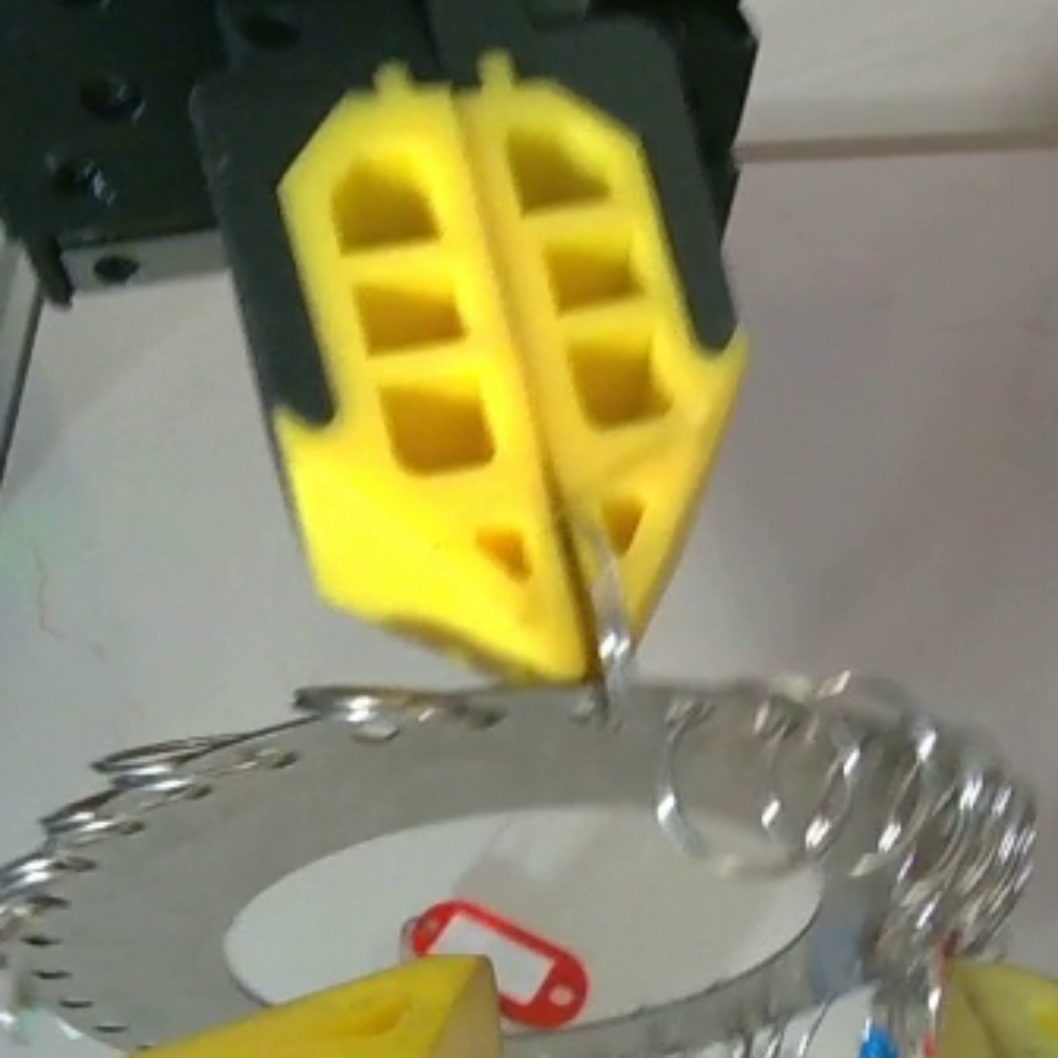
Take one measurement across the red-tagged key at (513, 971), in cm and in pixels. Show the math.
Actual span ≈ 5.1 cm
Edges: (413, 919), (580, 1006)
Span in pixels = √((580 - 413)² + (1006 - 919)²) = 188 px
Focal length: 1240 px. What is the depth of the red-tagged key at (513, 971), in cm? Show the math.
Distance from the camera = focal length · actual span / span in pixels = 1240 · 5.1 / 188 = 33.6 cm
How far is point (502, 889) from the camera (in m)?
0.337
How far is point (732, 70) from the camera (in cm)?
17.6
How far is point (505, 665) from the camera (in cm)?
13.0
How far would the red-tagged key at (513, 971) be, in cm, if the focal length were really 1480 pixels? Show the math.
Distance from the camera = focal length · actual span / span in pixels = 1480 · 5.1 / 188 = 40.1 cm
